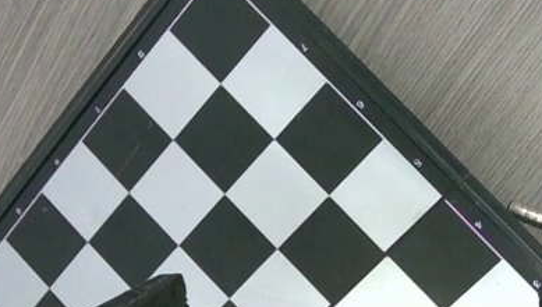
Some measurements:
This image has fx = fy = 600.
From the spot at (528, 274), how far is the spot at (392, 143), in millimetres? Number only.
81
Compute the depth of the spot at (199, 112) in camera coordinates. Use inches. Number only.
11.4
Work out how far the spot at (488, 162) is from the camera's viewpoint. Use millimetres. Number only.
263
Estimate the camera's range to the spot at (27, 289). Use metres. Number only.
0.333
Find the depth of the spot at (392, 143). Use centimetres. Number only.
25.8
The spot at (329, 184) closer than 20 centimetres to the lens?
no
